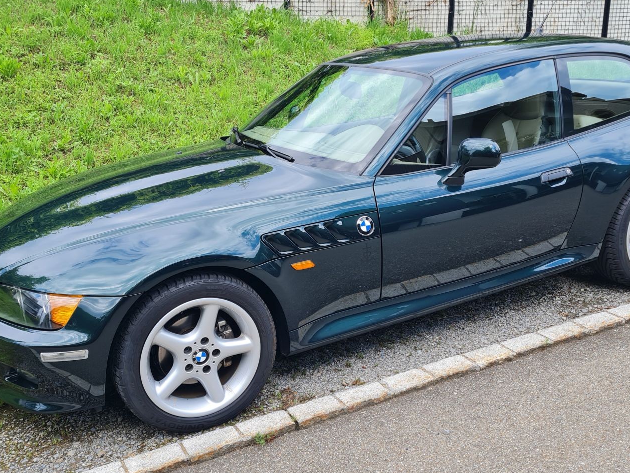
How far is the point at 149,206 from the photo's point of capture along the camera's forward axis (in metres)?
3.25

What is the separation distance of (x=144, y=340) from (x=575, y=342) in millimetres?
2319

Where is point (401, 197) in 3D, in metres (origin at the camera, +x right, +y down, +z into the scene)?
(0.42, -0.19, 3.47)

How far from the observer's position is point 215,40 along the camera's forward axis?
894cm

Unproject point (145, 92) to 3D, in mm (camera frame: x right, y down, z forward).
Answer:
(-1827, -1553, 7555)

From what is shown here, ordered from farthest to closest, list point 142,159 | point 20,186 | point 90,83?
point 90,83, point 20,186, point 142,159

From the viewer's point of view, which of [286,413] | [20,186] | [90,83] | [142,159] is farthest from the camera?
[90,83]

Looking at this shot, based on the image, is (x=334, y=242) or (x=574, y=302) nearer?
(x=334, y=242)

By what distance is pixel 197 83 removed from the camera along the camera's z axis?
311 inches

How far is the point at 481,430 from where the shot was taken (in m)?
3.06

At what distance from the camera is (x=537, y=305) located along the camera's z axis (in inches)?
171

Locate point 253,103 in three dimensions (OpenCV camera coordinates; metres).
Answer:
(-0.68, -1.46, 7.74)

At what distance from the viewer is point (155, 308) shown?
113 inches

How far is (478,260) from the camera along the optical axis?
12.4ft

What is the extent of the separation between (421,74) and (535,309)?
5.17ft

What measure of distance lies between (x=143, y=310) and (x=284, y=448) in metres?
0.83

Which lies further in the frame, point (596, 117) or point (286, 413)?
point (596, 117)

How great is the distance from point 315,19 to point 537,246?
24.7 feet

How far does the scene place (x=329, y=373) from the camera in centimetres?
359

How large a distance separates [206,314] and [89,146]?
412 centimetres

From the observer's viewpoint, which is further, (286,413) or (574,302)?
(574,302)

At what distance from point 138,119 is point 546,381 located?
505 centimetres

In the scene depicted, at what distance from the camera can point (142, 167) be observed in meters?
3.91
